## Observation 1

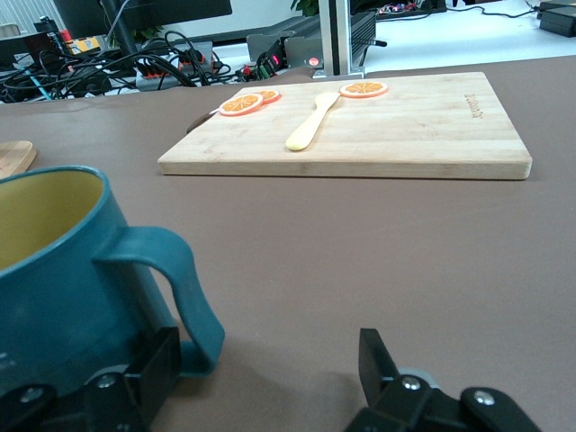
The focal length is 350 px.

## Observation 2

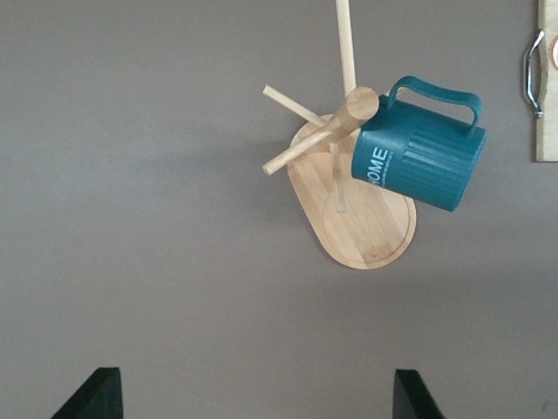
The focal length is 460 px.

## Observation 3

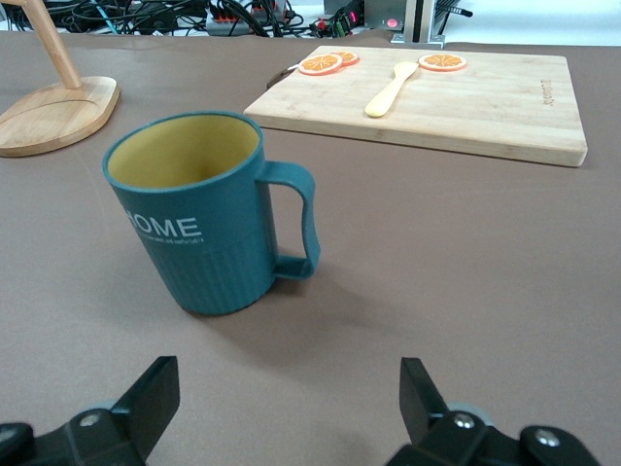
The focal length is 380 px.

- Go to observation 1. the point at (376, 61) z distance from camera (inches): 25.5
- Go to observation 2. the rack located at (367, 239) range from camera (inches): 24.7
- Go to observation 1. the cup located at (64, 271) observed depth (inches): 4.3
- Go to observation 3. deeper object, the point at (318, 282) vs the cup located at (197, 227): point at (318, 282)
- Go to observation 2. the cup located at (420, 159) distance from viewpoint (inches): 14.4
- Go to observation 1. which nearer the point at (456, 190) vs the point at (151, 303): point at (151, 303)
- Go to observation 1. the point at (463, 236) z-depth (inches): 8.8
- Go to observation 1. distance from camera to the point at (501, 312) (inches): 6.9
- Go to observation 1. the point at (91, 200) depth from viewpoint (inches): 6.2
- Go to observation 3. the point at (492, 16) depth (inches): 28.2
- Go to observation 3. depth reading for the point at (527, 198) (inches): 11.6
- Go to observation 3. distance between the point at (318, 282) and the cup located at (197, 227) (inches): 3.7
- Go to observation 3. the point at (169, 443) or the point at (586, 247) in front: point at (169, 443)
